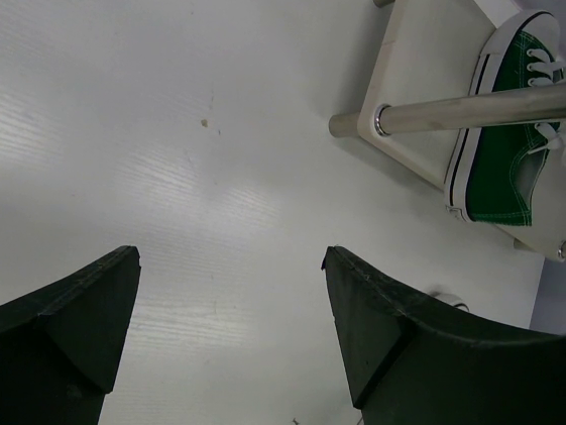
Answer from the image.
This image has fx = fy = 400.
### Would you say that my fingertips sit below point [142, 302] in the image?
no

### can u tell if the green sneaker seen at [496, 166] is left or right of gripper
right

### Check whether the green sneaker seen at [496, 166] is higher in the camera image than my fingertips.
yes

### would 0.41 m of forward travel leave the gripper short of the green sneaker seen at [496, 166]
no

